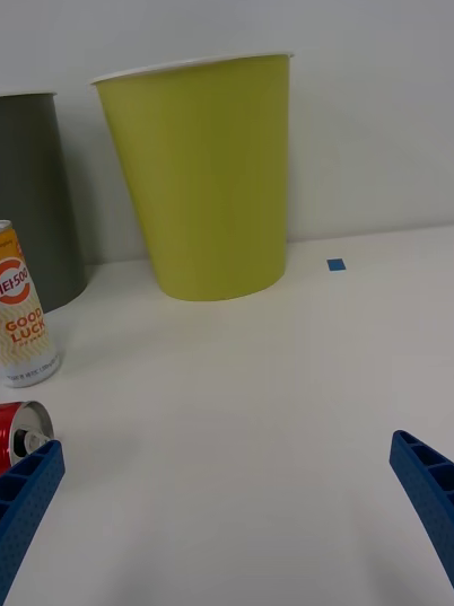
The light green bin at (207, 172) closer than 0.25 m to the lens? Yes or no?
=> no
Point (68, 467) closer than 0.65 m to the lens? Yes or no?
=> yes
The slim orange-and-white can at (8, 303) closer than 0.87 m to the lens? Yes or no?
=> yes
Point (242, 177) closer than 0.19 m to the lens? Yes or no?
=> no
Point (295, 181) closer than 1 m to the lens? Yes or no?
=> yes
Point (244, 406) closer than 0.2 m to the lens? Yes or no?
=> no
